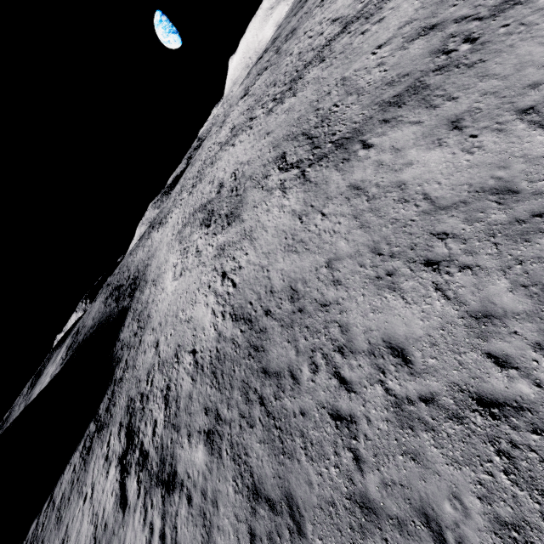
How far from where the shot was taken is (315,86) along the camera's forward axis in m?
23.8

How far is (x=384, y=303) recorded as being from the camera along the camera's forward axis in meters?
9.33

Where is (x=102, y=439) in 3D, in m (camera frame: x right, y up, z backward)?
(-14.02, -13.88, -22.48)

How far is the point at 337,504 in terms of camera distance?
754 cm

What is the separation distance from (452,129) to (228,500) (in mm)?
16578

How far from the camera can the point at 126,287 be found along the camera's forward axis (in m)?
57.0

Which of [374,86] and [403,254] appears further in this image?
[374,86]

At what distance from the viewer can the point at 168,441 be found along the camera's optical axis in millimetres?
15008

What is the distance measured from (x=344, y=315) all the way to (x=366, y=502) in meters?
5.41

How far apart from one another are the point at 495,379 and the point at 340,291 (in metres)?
5.50

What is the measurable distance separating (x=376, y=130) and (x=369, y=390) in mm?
12699

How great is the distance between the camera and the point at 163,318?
26656 millimetres

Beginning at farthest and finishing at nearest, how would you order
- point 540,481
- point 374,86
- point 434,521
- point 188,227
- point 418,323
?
point 188,227 → point 374,86 → point 418,323 → point 434,521 → point 540,481

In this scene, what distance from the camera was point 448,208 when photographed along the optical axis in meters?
9.24

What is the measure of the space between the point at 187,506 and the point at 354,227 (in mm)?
14026

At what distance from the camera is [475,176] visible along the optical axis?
29.7 feet

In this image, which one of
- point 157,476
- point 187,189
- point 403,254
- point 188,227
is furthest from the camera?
point 187,189

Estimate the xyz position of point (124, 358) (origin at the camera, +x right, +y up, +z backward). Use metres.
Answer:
(-16.68, -9.76, -30.77)

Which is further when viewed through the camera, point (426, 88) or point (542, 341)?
point (426, 88)

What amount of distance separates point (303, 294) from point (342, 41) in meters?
24.4

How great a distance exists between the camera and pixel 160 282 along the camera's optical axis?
121ft

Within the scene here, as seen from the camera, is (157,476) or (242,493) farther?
(157,476)

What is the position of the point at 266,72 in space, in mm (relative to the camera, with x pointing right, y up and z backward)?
(-985, 35541, -48500)
